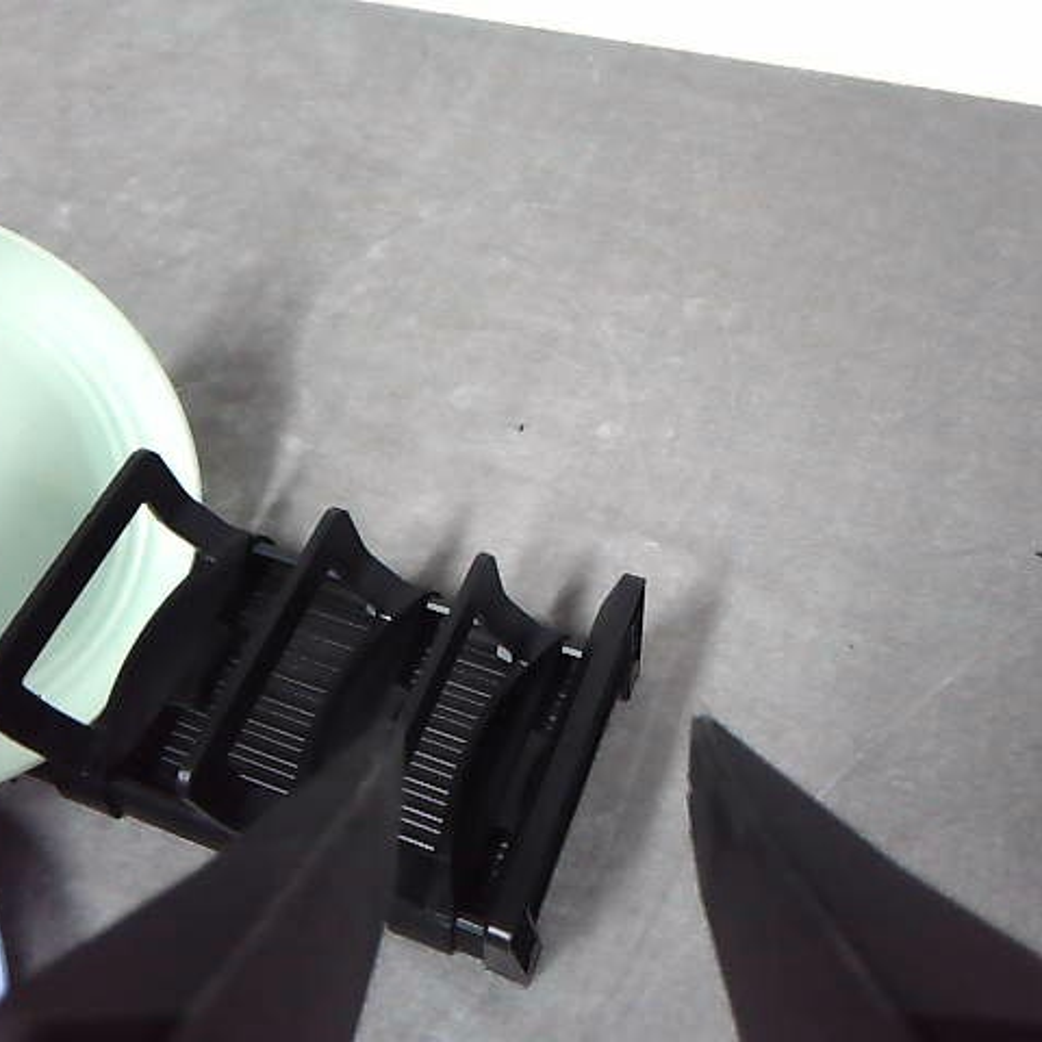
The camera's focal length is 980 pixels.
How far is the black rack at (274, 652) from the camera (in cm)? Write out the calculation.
Actual size ~ 18.9 cm
Opposite edges: (37, 587), (585, 781)
Size in the image = sqrt((585 - 37)**2 + (781 - 587)**2) = 581 px
Distance from the camera = focal length * actual size / size in the image = 980 * 18.9 / 581 = 31.9 cm
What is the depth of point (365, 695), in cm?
35.5
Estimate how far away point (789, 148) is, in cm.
52.9
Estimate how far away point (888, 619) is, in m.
0.38
